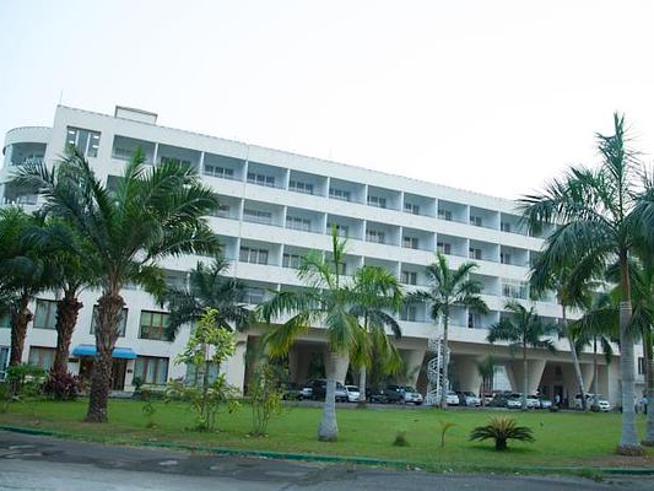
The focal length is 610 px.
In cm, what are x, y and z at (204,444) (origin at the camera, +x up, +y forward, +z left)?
(-450, 1402, 275)

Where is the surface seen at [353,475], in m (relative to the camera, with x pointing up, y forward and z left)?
(-4.08, 10.87, -0.48)

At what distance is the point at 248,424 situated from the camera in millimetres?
19998

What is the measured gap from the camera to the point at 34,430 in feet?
51.4

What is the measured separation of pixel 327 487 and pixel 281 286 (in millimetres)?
36495

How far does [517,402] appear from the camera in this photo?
49441mm

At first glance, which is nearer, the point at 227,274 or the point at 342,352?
the point at 342,352

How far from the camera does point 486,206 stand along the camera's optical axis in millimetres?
54800

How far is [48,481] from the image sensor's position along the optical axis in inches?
357

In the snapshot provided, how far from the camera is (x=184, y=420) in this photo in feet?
67.3

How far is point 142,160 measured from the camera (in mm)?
19770

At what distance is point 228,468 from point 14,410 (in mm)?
13458

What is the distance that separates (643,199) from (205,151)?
3576 centimetres

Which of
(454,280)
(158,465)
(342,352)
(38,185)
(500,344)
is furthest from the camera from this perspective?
(500,344)

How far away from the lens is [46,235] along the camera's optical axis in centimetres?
1897

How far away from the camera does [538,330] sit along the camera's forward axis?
152ft

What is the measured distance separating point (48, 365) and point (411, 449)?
34200mm

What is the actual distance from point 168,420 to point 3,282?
35.3ft

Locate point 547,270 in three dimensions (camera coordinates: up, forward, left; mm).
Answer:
(-648, 15478, -5685)

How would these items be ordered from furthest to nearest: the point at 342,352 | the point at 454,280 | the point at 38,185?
1. the point at 454,280
2. the point at 38,185
3. the point at 342,352

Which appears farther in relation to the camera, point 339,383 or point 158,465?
point 339,383

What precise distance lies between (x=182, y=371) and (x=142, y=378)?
2.61 meters

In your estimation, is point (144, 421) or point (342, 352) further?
point (144, 421)
